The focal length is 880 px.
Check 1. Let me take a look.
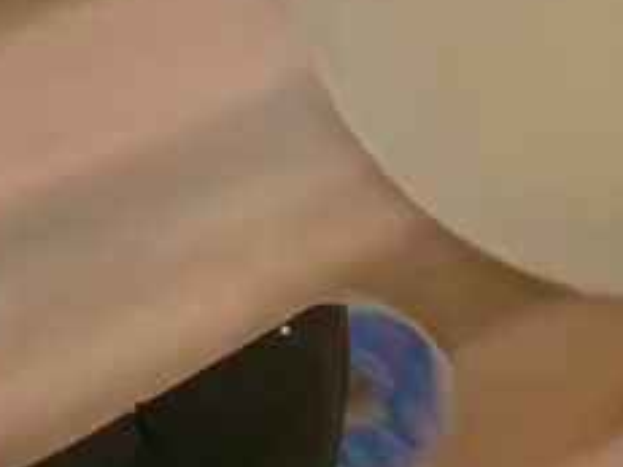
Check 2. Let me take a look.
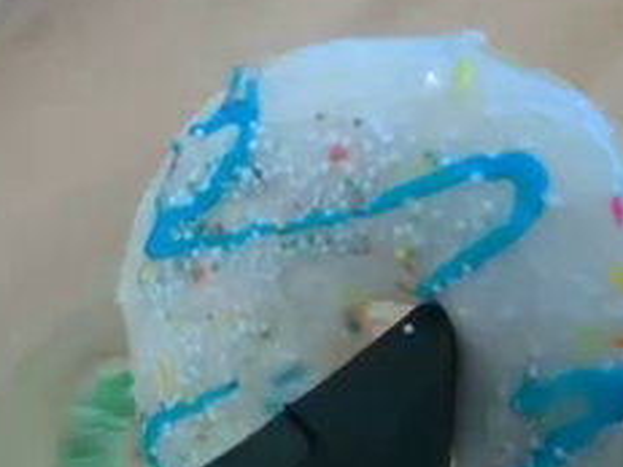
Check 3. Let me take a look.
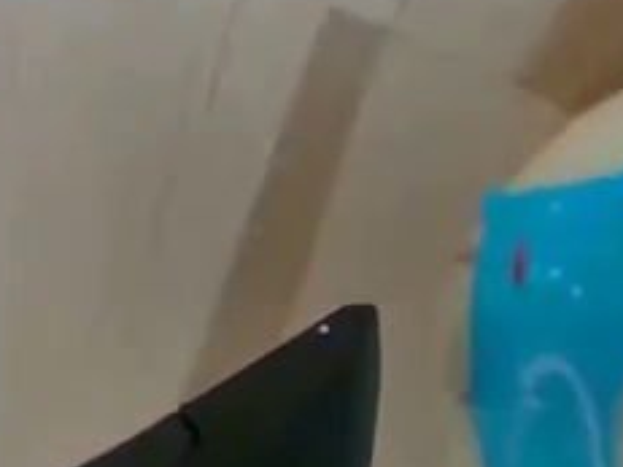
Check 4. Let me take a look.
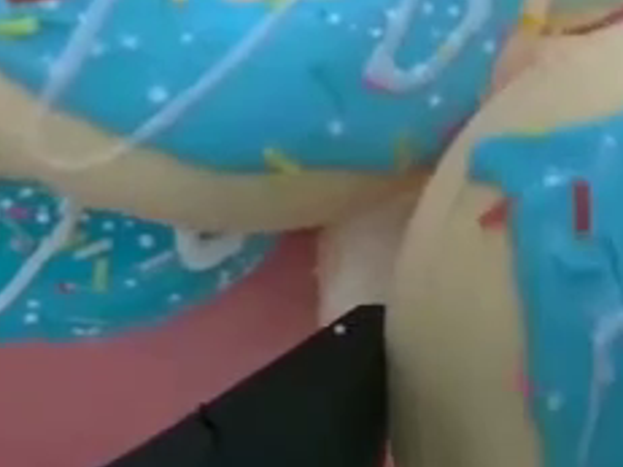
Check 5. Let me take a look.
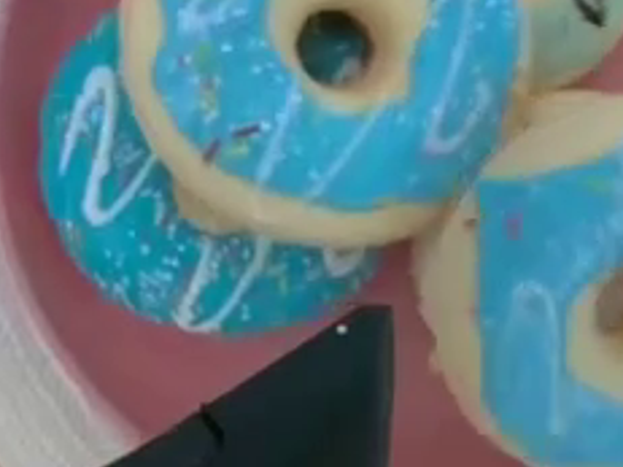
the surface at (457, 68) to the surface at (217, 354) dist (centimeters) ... 9
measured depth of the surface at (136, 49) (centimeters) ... 17
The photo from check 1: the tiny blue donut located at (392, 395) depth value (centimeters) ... 23
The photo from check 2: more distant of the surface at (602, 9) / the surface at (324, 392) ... surface at (602, 9)
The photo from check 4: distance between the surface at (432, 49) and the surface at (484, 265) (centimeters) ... 3
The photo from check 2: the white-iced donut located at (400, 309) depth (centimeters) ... 10
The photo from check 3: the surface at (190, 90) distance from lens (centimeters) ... 13
